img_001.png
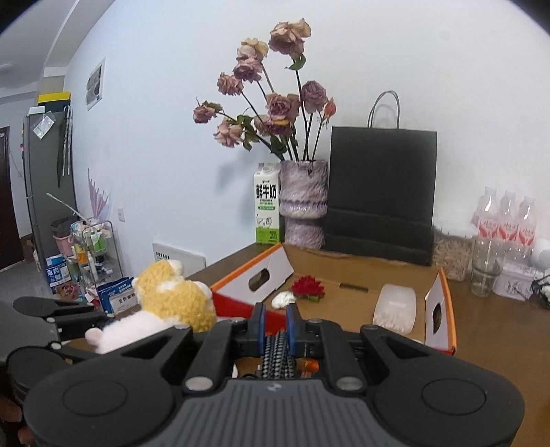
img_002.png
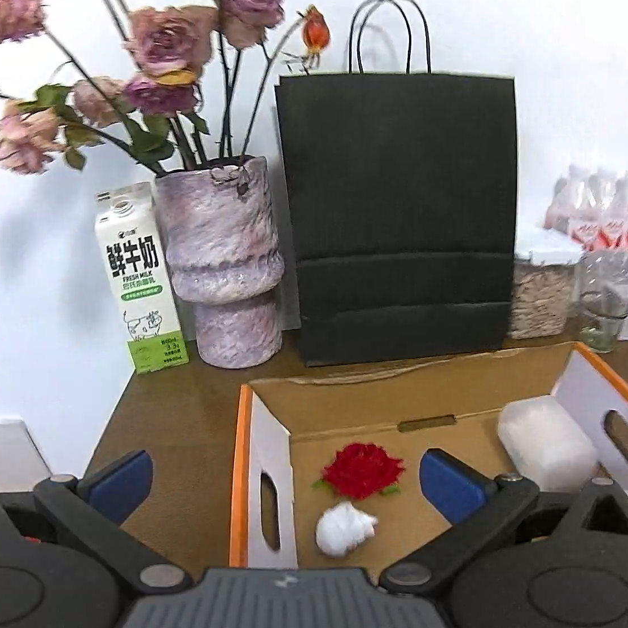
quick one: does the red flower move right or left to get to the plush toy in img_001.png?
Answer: left
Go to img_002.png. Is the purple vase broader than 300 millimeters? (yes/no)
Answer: no
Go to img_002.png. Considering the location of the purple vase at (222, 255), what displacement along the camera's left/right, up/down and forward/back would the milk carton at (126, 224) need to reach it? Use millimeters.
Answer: right 119, down 45, back 15
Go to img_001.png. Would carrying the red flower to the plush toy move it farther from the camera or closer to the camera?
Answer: closer
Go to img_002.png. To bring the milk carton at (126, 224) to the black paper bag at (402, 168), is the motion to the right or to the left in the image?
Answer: right
